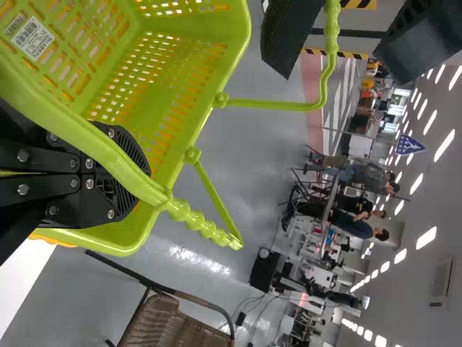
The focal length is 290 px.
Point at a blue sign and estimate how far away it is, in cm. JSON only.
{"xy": [408, 146], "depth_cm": 545.1}
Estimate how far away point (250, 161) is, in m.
3.101
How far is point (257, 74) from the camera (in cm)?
271.5
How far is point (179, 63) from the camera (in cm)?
40.2
